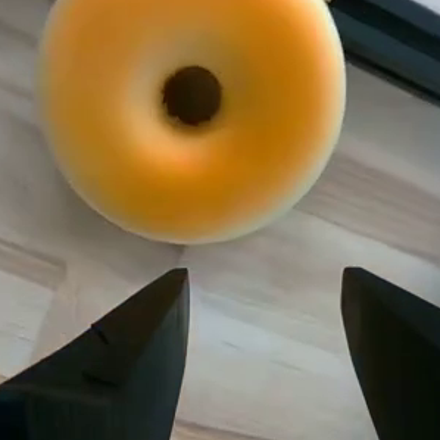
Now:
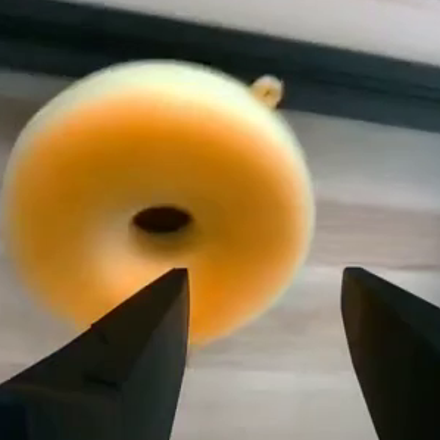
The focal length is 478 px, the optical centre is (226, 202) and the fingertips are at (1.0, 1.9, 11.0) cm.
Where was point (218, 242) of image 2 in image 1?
[244, 125]
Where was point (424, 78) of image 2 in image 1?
out of view
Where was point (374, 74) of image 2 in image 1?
[415, 21]
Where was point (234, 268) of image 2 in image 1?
[251, 161]
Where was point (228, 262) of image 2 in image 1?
[248, 152]
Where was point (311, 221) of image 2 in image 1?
[336, 131]
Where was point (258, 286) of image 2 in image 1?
[268, 188]
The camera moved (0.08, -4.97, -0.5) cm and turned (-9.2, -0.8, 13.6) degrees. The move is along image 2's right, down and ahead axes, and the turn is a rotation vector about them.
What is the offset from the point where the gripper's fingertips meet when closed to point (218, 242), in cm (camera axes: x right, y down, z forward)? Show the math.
Same point in image 1: (244, 125)
Lens distortion: small
Corrected for the turn = (244, 125) rotated by (9.2, 0.8, -13.6) degrees = (223, 41)
Disparity in y = 41 − 242 = -201 px
Pixels from centre = 41 − 202 = -161 px
Depth = (focal length × move down − pixels from centre × move ahead) / disparity = (478 × (-4.97) − (-161) × (-0.5)) / (-201) = (-2375.66 − 80.5) / (-201) = -2456.16 / (-201) = 12.2 cm
Right of the camera = (x − centre x) × depth / focal length = (218 − 226) × 12.2 / 478 = -0.2 cm
Down from the camera = (y − centre y) × depth / focal length = (242 − 202) × 12.2 / 478 = 1.0 cm
From the fingertips = (right, down, depth) − fingertips = (-0.2, 1.0, 12.2) − (1.0, 1.9, 11.0) = (-1.2, -0.9, 1.2) cm
Would the fingertips close on that exact spot? maybe
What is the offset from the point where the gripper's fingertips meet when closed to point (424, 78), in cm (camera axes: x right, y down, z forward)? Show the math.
Same point in image 1: out of view, so can't triangulate
Depth by eye ≈ 13.5 cm
Right of the camera = (x − centre x) × depth / focal length = (424 − 226) × 13.5 / 478 = 5.6 cm
Down from the camera = (y − centre y) × depth / focal length = (78 − 202) × 13.5 / 478 = -3.5 cm
From the fingertips = (right, down, depth) − fingertips = (5.6, -3.5, 13.5) − (1.0, 1.9, 11.0) = (4.6, -5.4, 2.5) cm
Would the fingertips close on that exact spot? no
